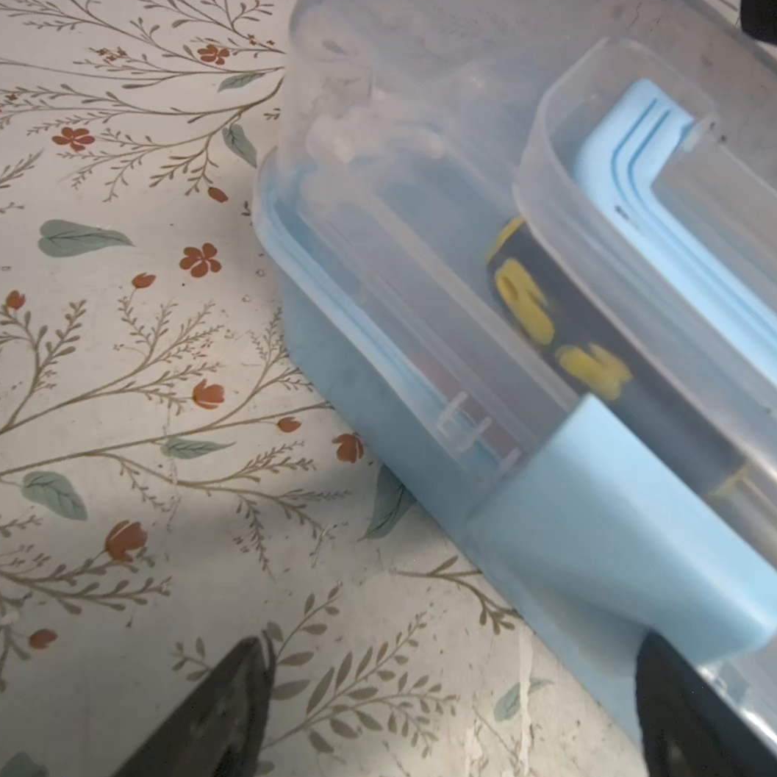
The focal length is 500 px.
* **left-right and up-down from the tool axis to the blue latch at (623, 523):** right: 3.1cm / up: 2.8cm
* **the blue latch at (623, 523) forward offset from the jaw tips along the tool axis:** 0.6cm
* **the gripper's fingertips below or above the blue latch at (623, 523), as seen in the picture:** below
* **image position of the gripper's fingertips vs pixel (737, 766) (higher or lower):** higher
